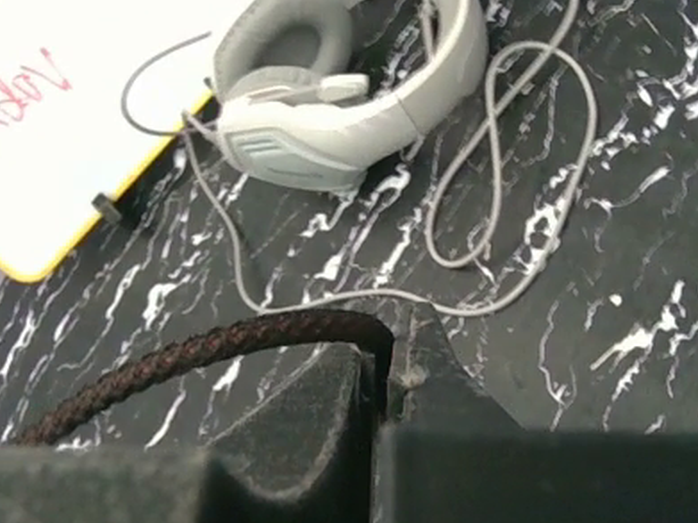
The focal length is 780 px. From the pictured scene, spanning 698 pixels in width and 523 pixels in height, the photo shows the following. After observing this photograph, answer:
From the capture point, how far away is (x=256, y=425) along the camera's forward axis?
87mm

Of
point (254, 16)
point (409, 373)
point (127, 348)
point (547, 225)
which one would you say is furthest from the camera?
point (127, 348)

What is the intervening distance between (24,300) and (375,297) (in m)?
0.443

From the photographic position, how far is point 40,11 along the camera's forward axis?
0.673m

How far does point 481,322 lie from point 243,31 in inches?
10.65

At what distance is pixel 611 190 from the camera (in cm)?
42.9

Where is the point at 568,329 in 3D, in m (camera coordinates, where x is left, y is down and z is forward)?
(-0.121, 0.037, 0.415)

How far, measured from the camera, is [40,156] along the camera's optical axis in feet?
2.333

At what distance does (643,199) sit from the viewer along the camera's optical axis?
0.414 metres

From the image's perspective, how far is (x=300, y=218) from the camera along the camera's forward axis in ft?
1.925

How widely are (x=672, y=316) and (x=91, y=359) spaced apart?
492 millimetres

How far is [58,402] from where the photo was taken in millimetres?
698

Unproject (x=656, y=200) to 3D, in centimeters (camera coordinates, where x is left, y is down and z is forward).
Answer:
(-16.9, -3.3, 40.8)

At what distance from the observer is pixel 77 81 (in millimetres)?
690

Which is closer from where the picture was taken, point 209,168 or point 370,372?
point 370,372

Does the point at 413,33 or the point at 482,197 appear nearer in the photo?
the point at 482,197

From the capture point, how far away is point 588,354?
1.322 feet

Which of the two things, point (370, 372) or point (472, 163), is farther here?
point (472, 163)

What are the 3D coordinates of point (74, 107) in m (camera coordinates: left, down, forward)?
(0.237, -0.135, 0.697)

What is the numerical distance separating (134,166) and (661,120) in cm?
46.7

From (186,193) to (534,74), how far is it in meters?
0.337

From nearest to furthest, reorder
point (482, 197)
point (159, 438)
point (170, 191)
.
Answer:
point (482, 197) → point (159, 438) → point (170, 191)

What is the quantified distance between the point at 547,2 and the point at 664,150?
155 millimetres
